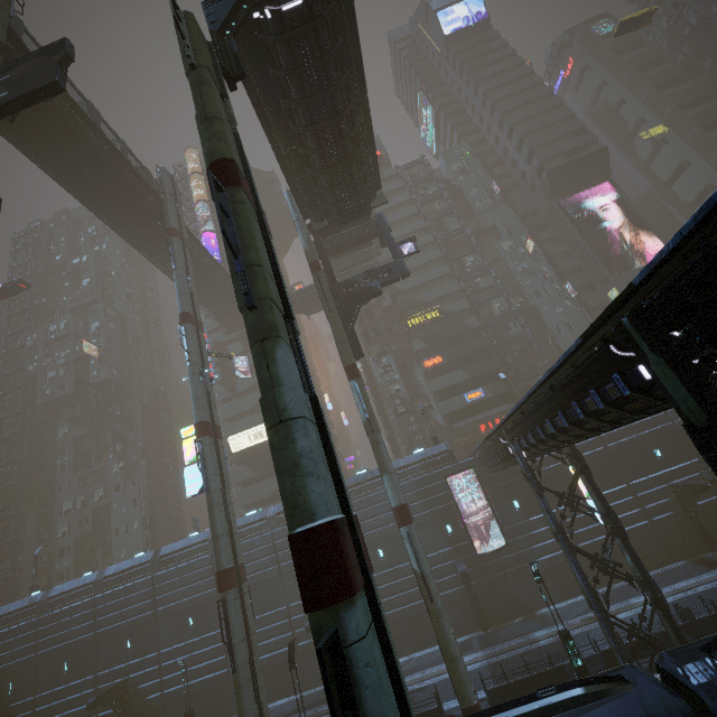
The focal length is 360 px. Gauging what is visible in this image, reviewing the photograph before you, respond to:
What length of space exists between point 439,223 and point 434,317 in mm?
18641

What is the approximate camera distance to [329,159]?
19922 mm

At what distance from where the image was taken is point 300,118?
711 inches

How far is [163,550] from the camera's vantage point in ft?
114

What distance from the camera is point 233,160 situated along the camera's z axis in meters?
9.27

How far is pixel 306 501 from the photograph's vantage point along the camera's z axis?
19.0 feet

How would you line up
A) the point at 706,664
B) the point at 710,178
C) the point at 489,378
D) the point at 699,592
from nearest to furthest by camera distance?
the point at 706,664
the point at 699,592
the point at 489,378
the point at 710,178

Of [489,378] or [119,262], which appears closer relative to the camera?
[489,378]

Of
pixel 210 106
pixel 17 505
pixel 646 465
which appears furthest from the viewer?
pixel 17 505

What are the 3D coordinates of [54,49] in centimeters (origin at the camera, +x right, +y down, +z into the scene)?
(-1365, -1386, 1609)

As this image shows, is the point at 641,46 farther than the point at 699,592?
Yes

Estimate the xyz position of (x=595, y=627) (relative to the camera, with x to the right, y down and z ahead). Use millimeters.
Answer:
(14458, 16440, 21875)

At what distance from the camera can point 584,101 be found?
75.7 metres

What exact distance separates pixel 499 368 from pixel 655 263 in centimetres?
4096

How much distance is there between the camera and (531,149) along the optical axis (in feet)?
176

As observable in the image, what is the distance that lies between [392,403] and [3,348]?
226 feet

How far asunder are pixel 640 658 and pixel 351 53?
1278 inches

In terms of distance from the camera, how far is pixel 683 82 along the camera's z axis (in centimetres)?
6369

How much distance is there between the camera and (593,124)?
75750 millimetres

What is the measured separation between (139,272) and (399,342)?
195ft

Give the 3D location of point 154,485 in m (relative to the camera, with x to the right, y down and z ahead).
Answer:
(-32.65, 20.31, 57.25)

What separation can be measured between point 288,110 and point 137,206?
22.6 meters

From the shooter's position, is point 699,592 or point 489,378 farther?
point 489,378
